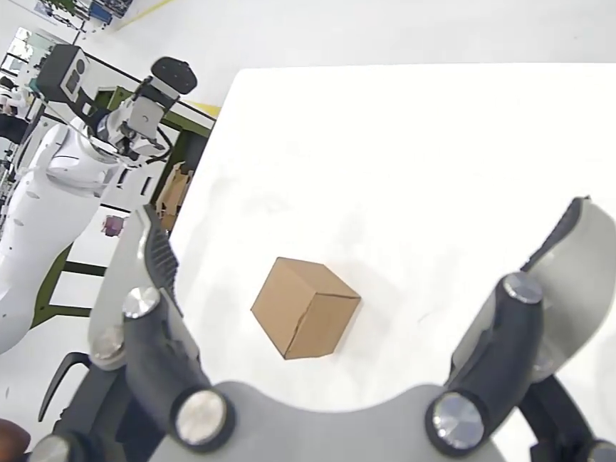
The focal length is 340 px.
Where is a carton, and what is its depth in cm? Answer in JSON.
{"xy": [306, 307], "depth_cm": 36.4}
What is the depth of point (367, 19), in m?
1.557
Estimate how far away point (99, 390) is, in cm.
6.7
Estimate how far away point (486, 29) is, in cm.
114.0
